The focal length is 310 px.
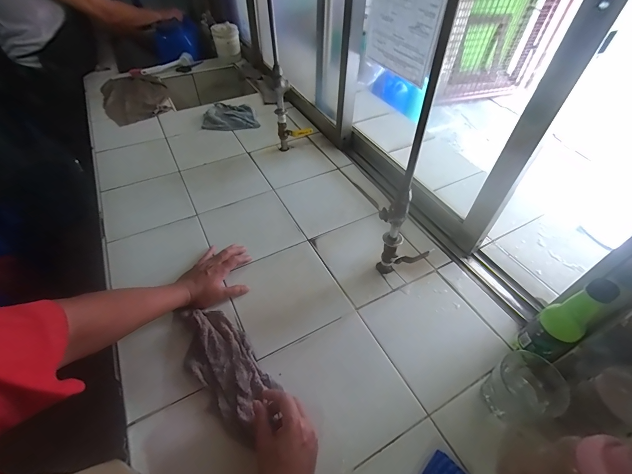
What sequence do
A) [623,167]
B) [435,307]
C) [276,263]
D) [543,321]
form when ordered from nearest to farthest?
[543,321] < [435,307] < [276,263] < [623,167]

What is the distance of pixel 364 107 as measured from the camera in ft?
3.558

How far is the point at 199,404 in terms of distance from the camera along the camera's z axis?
0.482 m

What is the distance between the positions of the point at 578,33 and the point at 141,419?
0.806 m

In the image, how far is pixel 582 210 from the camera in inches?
50.87

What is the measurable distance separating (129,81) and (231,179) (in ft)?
2.798

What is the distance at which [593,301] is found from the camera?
16.25 inches

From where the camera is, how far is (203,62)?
1.455 metres

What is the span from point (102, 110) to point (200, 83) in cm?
43.2

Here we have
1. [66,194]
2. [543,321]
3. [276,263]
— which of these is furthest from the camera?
[66,194]

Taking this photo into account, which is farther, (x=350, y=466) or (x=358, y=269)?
(x=358, y=269)

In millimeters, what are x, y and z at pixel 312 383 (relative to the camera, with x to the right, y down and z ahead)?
(-6, 239, 504)

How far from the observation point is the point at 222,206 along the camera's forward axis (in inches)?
31.09

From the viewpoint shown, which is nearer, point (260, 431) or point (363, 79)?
point (260, 431)

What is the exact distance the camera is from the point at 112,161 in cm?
93.4

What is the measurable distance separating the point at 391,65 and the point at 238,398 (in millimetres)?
756

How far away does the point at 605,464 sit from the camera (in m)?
0.283

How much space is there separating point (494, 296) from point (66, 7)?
5.713 ft

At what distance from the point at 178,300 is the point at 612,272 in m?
0.643

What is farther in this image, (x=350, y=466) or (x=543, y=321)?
(x=543, y=321)

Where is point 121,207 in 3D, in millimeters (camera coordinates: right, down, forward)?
(-499, -75, 800)

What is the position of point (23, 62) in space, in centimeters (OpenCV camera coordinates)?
(-111.8, -67.0, 119.6)

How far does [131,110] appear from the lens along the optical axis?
114.1cm
